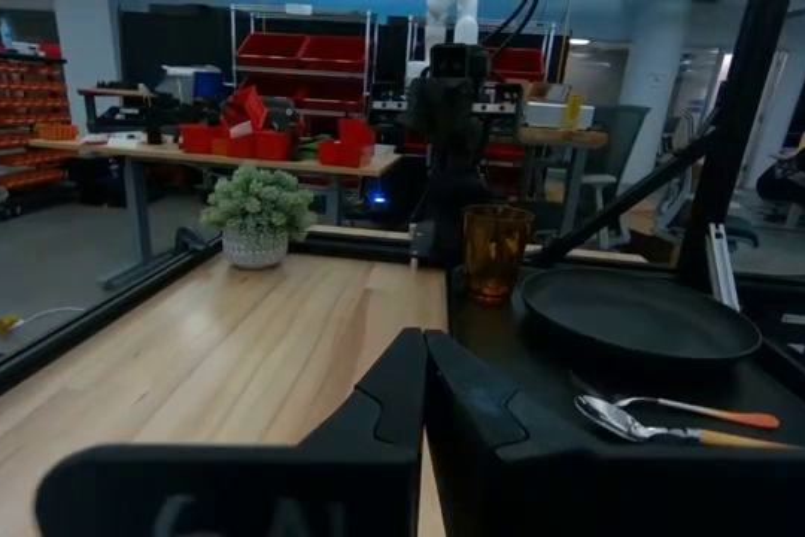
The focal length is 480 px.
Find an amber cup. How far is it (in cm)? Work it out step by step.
Position in the image: (498, 224)
Edge pixels: (495, 304), (499, 207)
Size in pixels = sqrt((499 - 495)**2 + (304 - 207)**2) = 97 px
True size ~ 13.1 cm
Distance from the camera = focal length * true size / size in pixels = 480 * 13.1 / 97 = 64.8 cm
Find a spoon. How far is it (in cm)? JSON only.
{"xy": [605, 412], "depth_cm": 41.7}
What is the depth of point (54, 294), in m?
2.497
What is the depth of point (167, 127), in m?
2.560
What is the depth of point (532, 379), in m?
0.479
